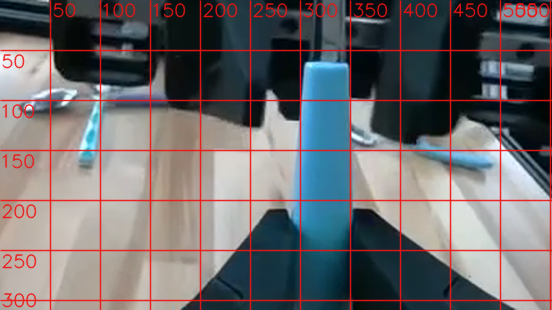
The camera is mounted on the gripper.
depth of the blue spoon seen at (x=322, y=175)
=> Close to 10.0 cm.
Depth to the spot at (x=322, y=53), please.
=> It's roughly 12.2 cm from the lens.
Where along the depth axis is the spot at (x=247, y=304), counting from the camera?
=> Depth: 6.6 cm.
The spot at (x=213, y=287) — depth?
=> About 7.1 cm.
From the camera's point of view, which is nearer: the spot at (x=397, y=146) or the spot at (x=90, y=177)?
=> It looks like the spot at (x=90, y=177) is nearer.
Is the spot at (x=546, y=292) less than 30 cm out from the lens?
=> no
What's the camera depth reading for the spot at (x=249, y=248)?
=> 8.5 cm.
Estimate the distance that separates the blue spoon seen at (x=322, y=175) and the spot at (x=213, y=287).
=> 3.6 cm
